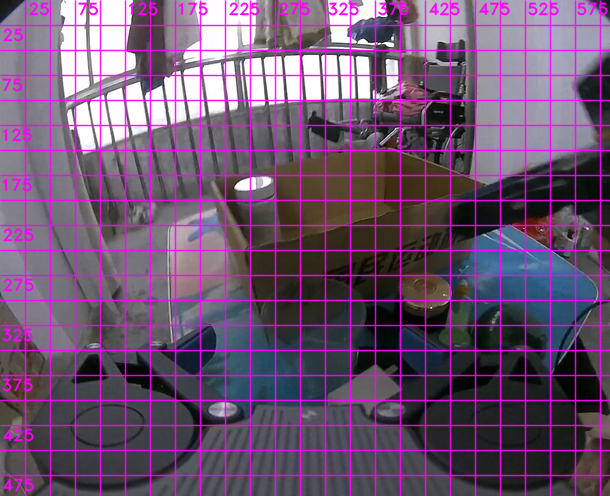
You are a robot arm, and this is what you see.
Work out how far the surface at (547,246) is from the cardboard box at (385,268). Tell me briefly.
Around 1.413 m.

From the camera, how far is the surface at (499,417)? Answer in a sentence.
It's about 0.049 m away.

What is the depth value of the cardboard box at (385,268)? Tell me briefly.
Looks like 0.284 m.

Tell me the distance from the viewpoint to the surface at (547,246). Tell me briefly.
Roughly 1.074 m.

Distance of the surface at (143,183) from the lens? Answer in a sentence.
The surface at (143,183) sits about 1.911 m away.

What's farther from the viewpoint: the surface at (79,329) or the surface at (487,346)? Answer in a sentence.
The surface at (79,329) is the more distant one.

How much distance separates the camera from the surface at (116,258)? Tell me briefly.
Estimated at 1.411 m.

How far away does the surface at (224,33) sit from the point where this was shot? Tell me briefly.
Estimated at 1.516 m.

